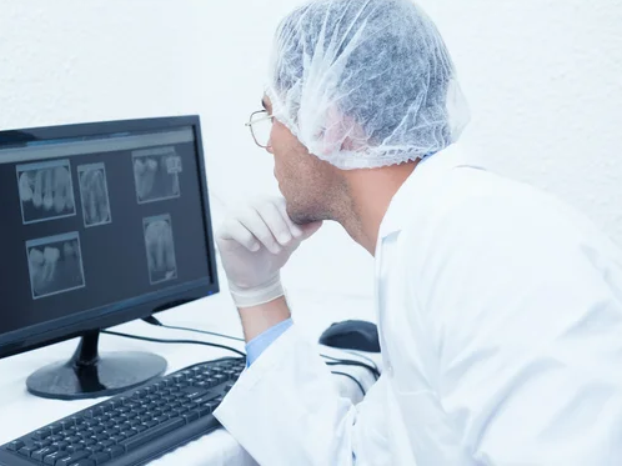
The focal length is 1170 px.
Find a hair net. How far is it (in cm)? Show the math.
Location: (364, 79)
Endpoints: (276, 31), (459, 131)
Size in the image = √((459 − 276)² + (131 − 31)²) = 209 px
Actual size ≈ 25.2 cm
Distance from the camera = focal length × actual size ÷ size in the image = 1170 × 25.2 ÷ 209 = 141.1 cm
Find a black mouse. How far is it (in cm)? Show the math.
Location: (351, 336)
Endpoints: (320, 335), (379, 340)
Size in the image = √((379 − 320)² + (340 − 335)²) = 59 px
Actual size ≈ 8.8 cm
Distance from the camera = focal length × actual size ÷ size in the image = 1170 × 8.8 ÷ 59 = 174.5 cm
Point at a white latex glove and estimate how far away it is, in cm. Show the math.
Location: (259, 250)
Endpoints: (237, 306), (279, 198)
Size in the image = √((279 − 237)² + (306 − 198)²) = 116 px
Actual size ≈ 16.3 cm
Distance from the camera = focal length × actual size ÷ size in the image = 1170 × 16.3 ÷ 116 = 164.4 cm
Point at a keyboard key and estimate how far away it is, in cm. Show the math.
Location: (153, 434)
Endpoints: (124, 446), (184, 420)
Size in the image = √((184 − 124)² + (446 − 420)²) = 65 px
Actual size ≈ 7.8 cm
Distance from the camera = focal length × actual size ÷ size in the image = 1170 × 7.8 ÷ 65 = 140.4 cm
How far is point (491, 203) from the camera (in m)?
1.300
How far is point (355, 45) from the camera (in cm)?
139.1
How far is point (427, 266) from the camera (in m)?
1.304
